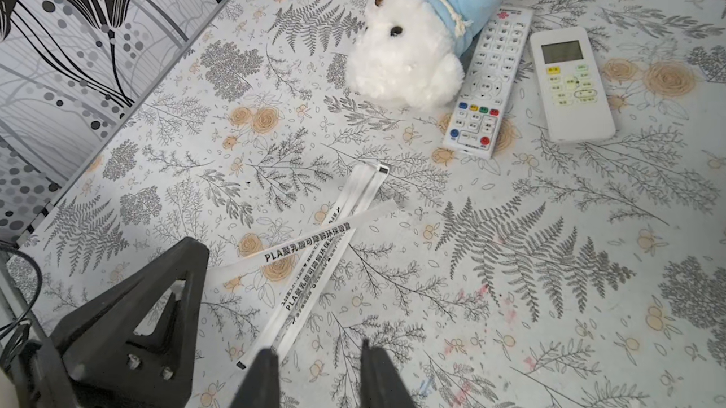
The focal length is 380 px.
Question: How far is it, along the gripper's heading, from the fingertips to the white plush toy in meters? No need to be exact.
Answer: 0.34 m

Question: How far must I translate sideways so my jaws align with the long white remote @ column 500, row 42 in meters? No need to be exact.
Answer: Right by 0.20 m

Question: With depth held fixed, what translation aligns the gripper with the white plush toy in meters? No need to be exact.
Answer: Right by 0.11 m; up by 0.03 m

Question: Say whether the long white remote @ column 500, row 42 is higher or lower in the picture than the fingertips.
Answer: Higher

